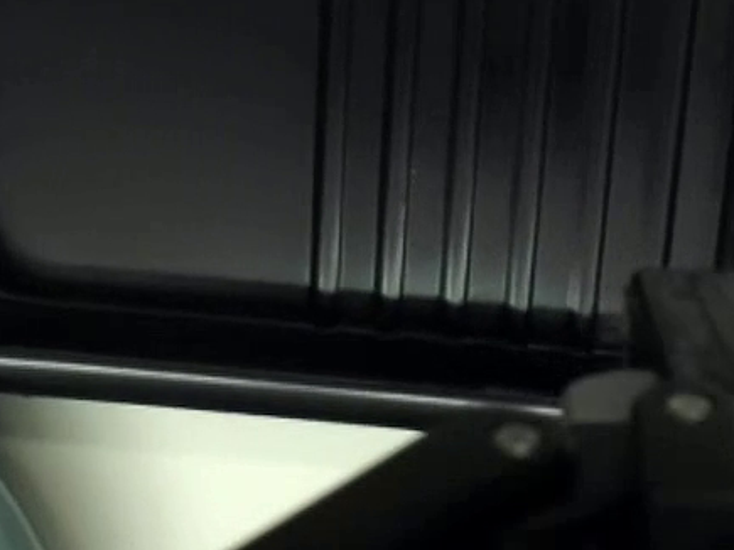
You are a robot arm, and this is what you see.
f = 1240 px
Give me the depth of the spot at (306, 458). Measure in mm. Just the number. 361
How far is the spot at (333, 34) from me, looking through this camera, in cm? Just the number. 32.2
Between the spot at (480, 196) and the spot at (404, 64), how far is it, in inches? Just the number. 1.6
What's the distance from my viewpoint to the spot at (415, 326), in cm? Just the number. 34.0
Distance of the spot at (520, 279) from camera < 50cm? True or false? true
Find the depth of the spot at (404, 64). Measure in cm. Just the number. 32.2
